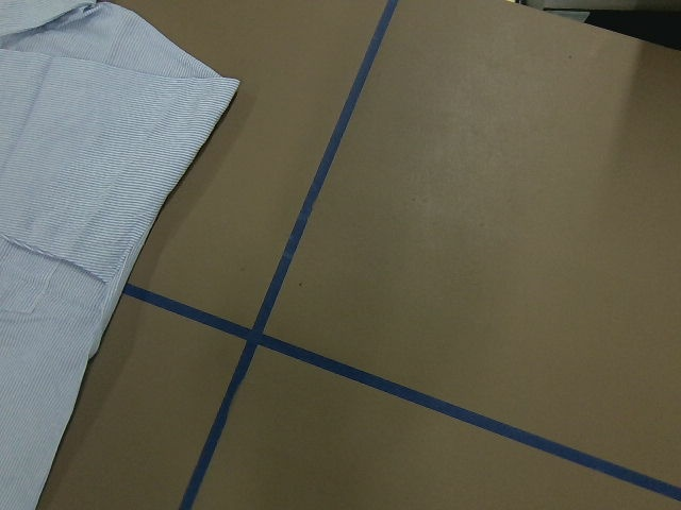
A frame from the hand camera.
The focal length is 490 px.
Q1. Estimate how far from the lens the spot at [532, 139] is. Give it in m. No need to be exact.
A1. 0.47

Q2. Estimate how far from the lens the spot at [346, 251] is. Give it in m. No need to be exact.
A2. 0.45

Q3. Estimate how far from the lens the spot at [53, 216] is. Give it in m. No need to be exact.
A3. 0.46

Q4. Estimate how far from the lens the spot at [487, 434] is. Give it in m. No need to be exact.
A4. 0.41

Q5. Estimate how far from the lens the spot at [526, 375] is. Give it in m. No need to be exact.
A5. 0.42

Q6. Estimate how far from the lens the spot at [546, 301] is. Give it in m. No need to be exact.
A6. 0.43

Q7. Using depth, how far is the spot at [546, 301] from the spot at [526, 375]? Give it in m. No need to be exact.
A7. 0.07

Q8. Estimate how far from the lens the spot at [59, 154] is. Give it in m. No need to be exact.
A8. 0.47

